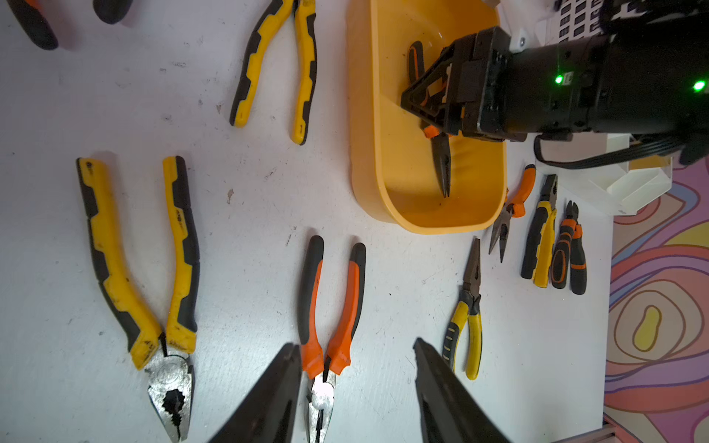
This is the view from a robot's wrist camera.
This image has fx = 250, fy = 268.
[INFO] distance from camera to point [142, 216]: 0.167 m
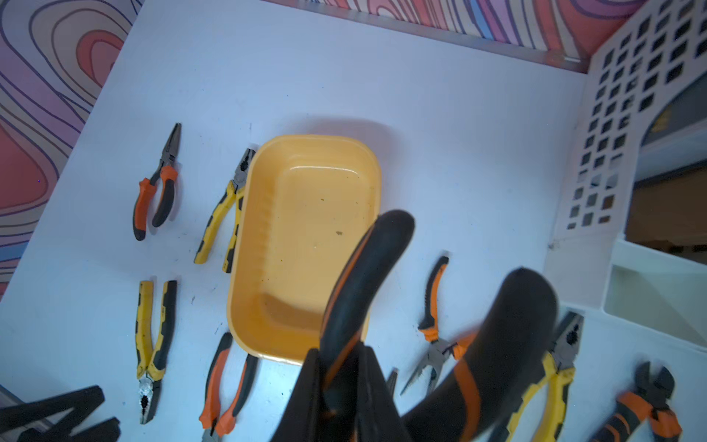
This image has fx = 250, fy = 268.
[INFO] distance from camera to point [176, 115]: 0.424 m
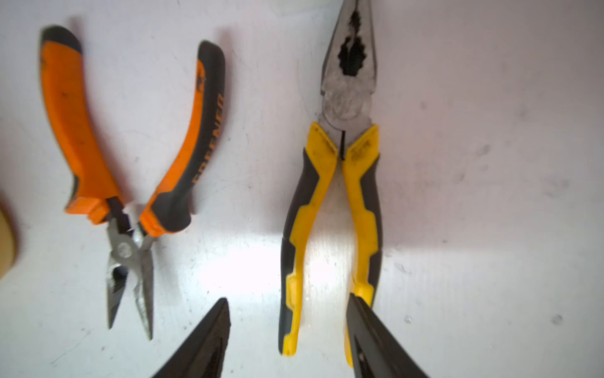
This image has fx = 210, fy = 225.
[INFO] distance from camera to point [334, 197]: 0.115 m
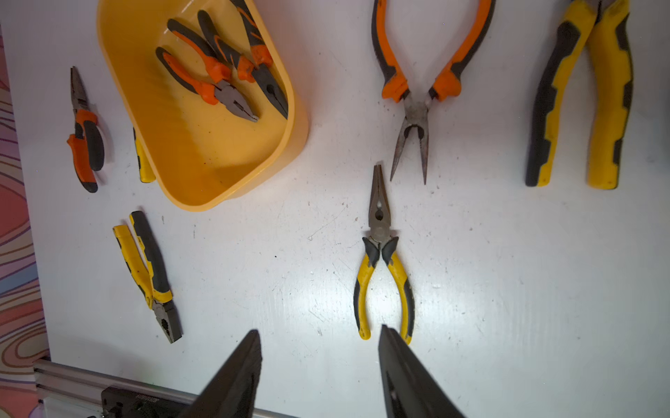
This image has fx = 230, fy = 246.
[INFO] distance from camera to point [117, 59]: 0.261 m
